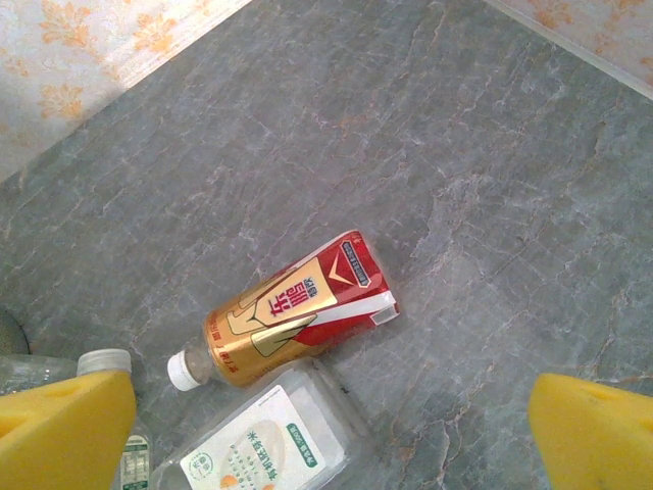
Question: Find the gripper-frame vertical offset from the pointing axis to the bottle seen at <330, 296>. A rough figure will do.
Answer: 8 centimetres down

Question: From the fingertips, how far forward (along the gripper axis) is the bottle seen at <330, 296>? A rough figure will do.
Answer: ~16 centimetres

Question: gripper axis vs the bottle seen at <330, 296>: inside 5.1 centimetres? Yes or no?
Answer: No

